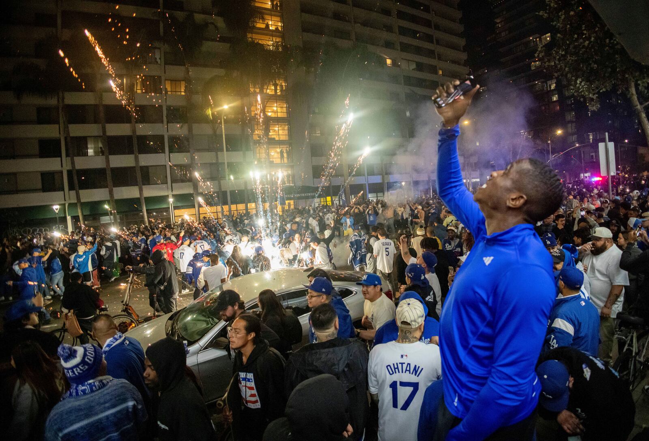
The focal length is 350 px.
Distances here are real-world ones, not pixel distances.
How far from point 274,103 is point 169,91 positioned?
41.7 ft

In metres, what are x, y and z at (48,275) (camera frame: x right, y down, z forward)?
(-10.85, 2.17, 13.60)

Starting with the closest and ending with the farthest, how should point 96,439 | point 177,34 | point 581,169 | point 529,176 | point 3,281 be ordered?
point 529,176 < point 96,439 < point 3,281 < point 177,34 < point 581,169

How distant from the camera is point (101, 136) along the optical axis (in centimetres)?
3794

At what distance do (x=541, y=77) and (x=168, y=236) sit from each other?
92.0 metres

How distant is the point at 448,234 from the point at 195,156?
37375mm

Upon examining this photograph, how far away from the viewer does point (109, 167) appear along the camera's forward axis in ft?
115

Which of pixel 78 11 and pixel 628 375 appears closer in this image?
pixel 628 375

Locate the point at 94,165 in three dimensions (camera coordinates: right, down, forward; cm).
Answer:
(-2494, -594, 3756)

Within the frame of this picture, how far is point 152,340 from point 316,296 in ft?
10.1

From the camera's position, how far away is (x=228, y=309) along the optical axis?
4770 mm

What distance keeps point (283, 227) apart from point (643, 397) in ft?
56.3

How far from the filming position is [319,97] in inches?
1743

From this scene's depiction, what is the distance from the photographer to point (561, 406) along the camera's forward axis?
223 centimetres

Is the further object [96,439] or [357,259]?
[357,259]

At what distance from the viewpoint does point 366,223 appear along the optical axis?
2005 centimetres

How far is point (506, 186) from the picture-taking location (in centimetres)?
153

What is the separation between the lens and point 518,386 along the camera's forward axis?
1.31 meters

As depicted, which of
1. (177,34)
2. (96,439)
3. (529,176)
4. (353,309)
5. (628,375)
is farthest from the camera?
(177,34)

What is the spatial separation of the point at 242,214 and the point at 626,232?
3024cm

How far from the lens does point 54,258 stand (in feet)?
42.3

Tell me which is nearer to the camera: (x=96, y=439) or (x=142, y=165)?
(x=96, y=439)

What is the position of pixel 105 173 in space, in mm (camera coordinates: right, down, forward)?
(-24113, -5130, 38062)
